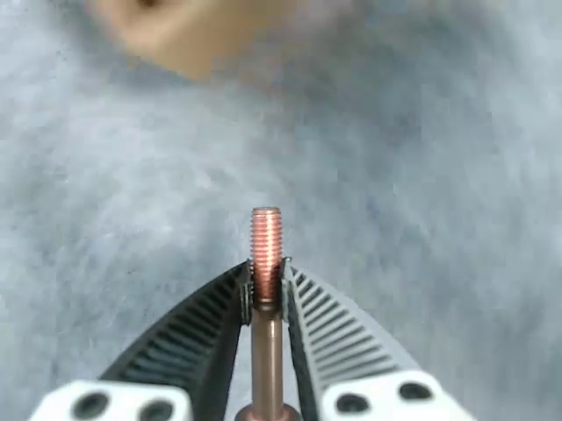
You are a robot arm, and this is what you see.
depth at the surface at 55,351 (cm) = 19.3
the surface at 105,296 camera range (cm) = 18.4
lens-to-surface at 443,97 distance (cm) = 15.0
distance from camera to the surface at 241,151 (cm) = 16.4
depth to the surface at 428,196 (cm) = 15.5
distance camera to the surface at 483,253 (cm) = 15.4
